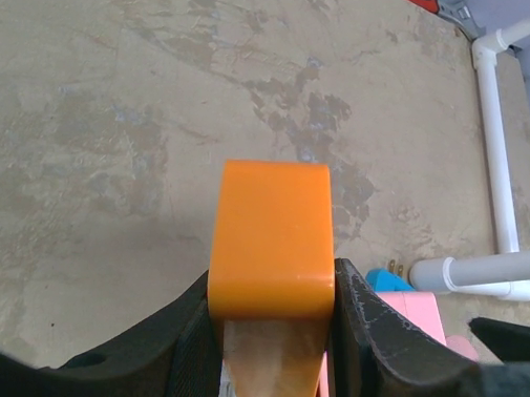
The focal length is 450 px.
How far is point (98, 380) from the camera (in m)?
0.059
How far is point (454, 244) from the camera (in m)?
0.547
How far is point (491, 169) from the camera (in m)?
0.630
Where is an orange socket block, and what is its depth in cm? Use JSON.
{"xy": [270, 288], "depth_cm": 10.8}
